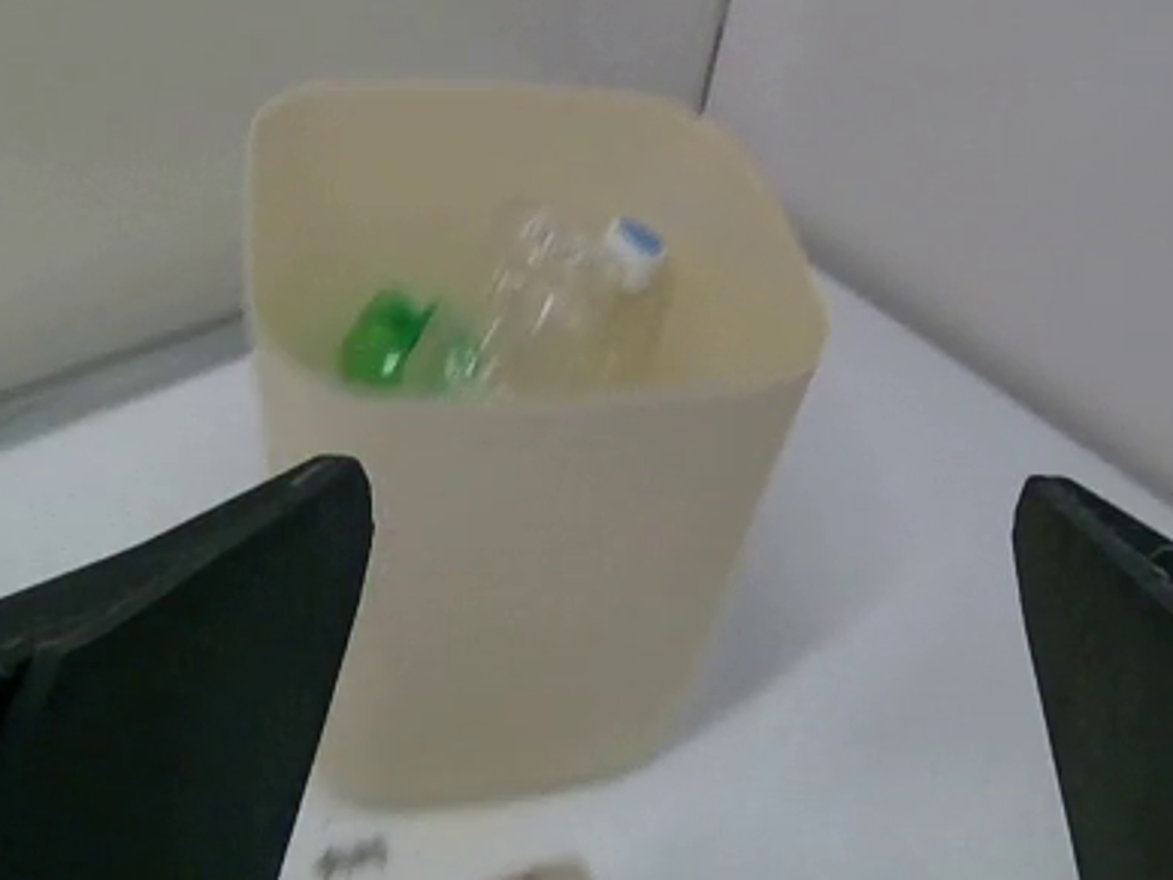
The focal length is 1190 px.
1. What's the bin located at <557, 542>'s width? I need it in centimeters. Leave out the unit.
18.1
2. What's the real length of the bin located at <557, 542>, longest dimension? I need it in centimeters. Leave out the unit.
31.2
3. Estimate the true distance between the bin located at <557, 542> and the white cap located at <636, 249>. I need it in centimeters. Leave out the unit.
18.3
